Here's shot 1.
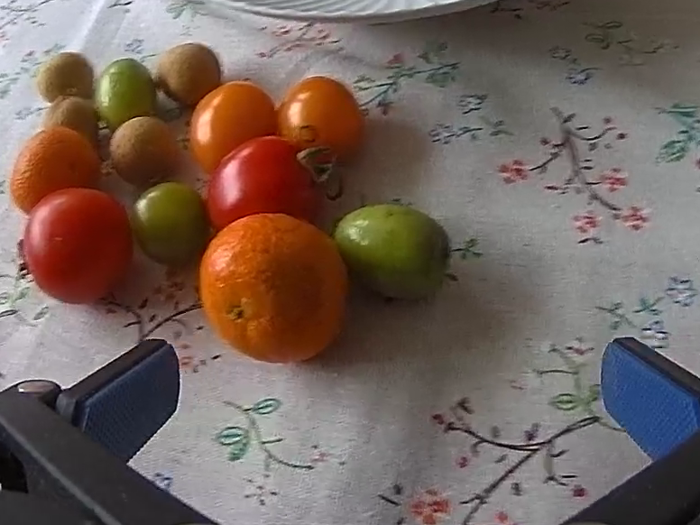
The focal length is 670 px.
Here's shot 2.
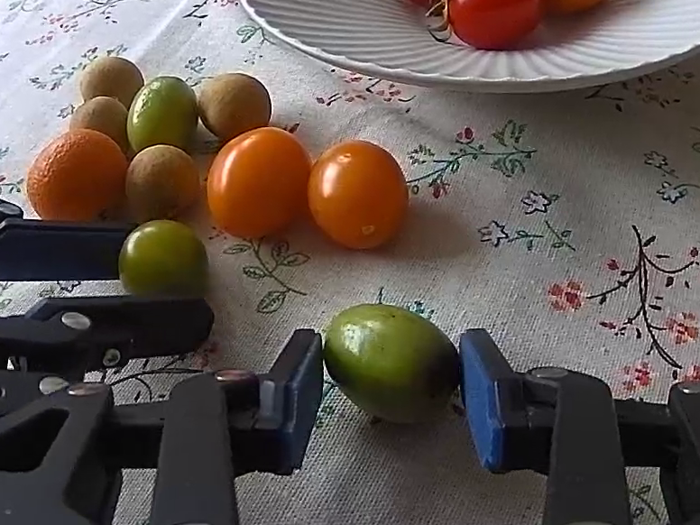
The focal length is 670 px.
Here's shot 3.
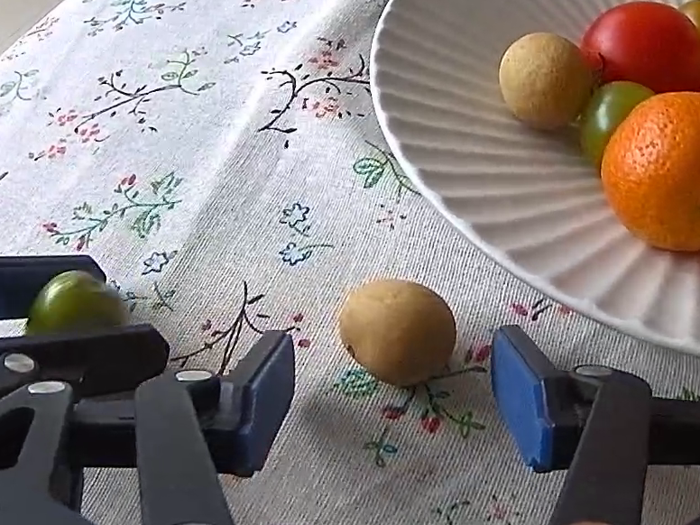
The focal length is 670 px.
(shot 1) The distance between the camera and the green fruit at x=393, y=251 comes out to 18 cm.
